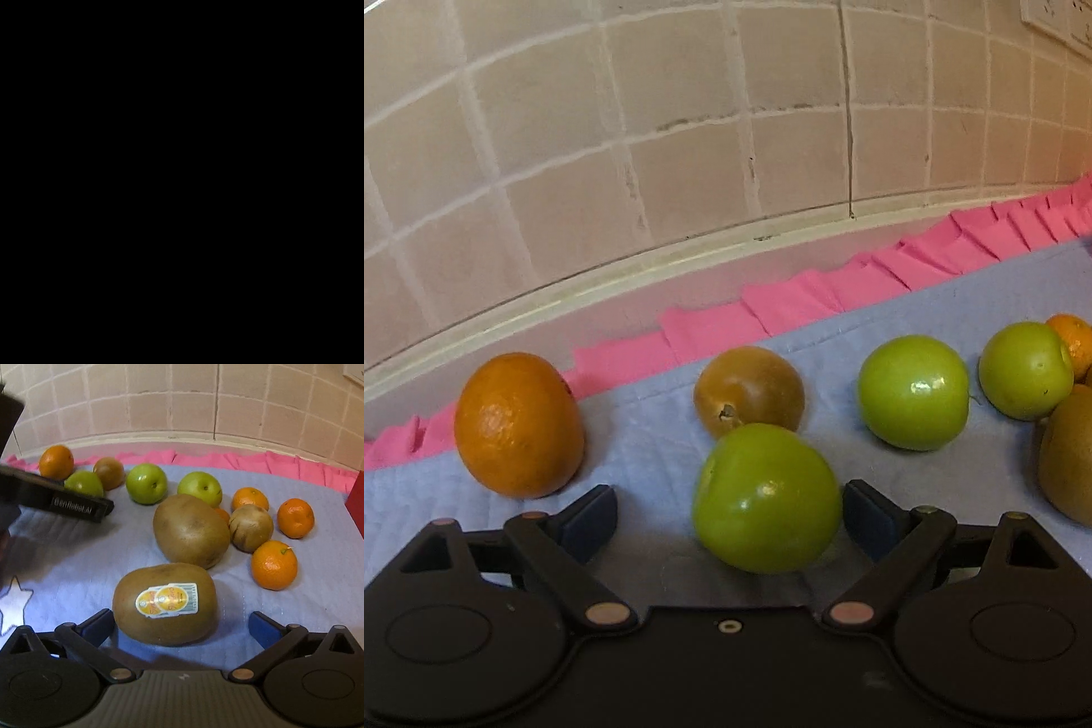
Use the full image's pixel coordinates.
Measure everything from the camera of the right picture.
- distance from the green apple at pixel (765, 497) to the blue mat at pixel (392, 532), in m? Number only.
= 0.160
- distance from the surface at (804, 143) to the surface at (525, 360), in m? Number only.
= 0.211
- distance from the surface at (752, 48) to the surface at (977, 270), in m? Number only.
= 0.204
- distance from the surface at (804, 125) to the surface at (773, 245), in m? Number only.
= 0.084
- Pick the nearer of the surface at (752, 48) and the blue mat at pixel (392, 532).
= blue mat at pixel (392, 532)
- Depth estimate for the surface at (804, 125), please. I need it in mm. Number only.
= 235
